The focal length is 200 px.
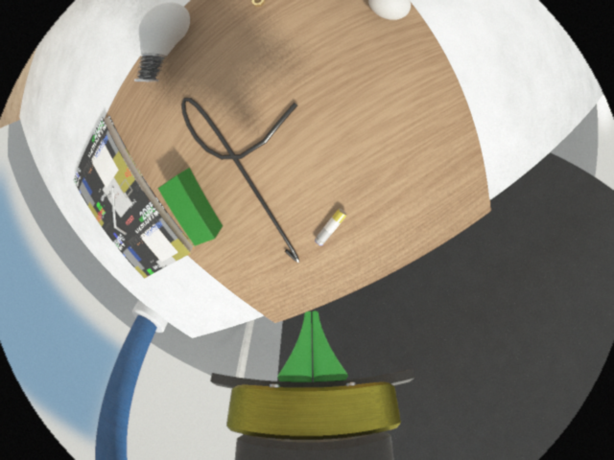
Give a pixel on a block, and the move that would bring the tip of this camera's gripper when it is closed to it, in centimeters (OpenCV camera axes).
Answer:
[191,207], offset (-11.3, -7.4, 5.0)

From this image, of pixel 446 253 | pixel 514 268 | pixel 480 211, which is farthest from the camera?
pixel 446 253

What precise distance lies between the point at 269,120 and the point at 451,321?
0.551 meters

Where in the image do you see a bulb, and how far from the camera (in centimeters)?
[153, 63], 9.5 centimeters

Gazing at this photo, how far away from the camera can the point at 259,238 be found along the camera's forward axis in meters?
0.223

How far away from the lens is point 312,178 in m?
0.186

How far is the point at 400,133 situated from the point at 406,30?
0.350 feet

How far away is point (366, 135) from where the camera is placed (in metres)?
0.162

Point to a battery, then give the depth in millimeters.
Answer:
(330, 226), 203 millimeters

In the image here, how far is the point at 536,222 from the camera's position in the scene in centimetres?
32.7

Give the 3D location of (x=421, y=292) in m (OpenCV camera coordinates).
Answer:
(0.325, 0.178, 0.493)

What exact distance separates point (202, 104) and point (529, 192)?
2.992ft

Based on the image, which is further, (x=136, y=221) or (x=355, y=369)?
(x=355, y=369)

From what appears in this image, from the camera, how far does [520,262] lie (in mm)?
321

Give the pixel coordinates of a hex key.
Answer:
(114, 218)

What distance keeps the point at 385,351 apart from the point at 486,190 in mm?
444

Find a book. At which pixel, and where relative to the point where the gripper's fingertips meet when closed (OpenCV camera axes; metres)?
[131,202], offset (-0.216, -0.086, 0.059)

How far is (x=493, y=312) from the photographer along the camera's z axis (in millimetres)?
308

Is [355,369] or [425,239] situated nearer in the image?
[425,239]

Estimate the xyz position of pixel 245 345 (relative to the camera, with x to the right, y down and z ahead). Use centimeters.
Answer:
(-52.1, 97.4, 146.6)

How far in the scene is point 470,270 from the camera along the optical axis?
0.428 m

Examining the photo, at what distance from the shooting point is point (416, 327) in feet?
1.410
